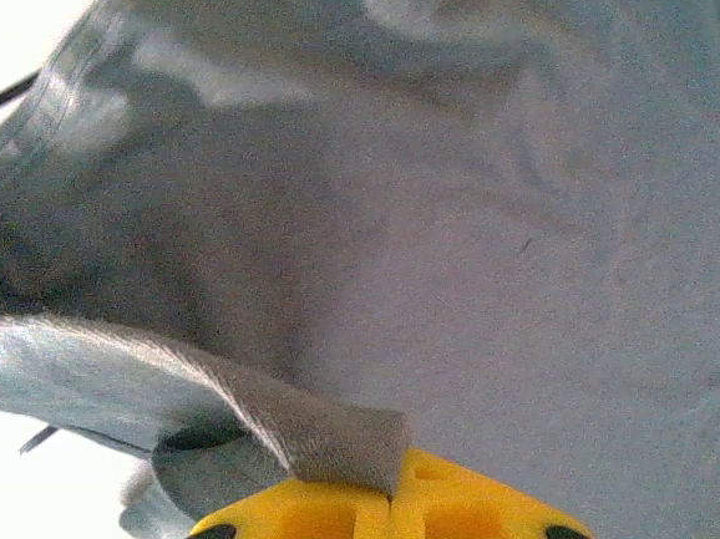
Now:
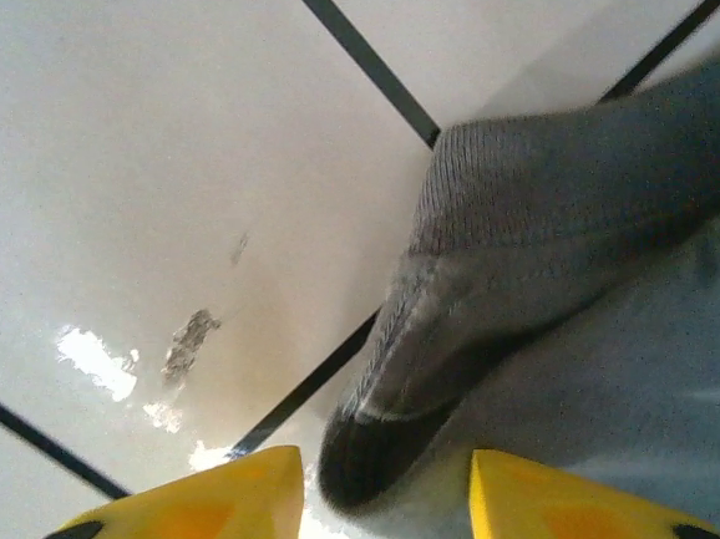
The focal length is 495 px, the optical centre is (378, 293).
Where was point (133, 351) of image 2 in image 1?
out of view
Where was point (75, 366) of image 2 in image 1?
out of view
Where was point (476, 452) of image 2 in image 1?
on the gripper
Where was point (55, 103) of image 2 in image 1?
out of view
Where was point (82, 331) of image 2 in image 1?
out of view
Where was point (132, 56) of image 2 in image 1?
out of view
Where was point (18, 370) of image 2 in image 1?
out of view
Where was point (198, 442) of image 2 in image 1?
out of view
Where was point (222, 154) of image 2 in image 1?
out of view
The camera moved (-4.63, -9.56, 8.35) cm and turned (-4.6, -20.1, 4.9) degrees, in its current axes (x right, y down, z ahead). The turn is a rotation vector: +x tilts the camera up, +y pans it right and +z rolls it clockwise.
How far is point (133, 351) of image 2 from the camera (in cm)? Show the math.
Same point in image 1: out of view, so can't triangulate
Depth by eye ~ 9.9 cm
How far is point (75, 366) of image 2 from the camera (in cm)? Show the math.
Same point in image 1: out of view, so can't triangulate
Depth by eye ~ 9.8 cm
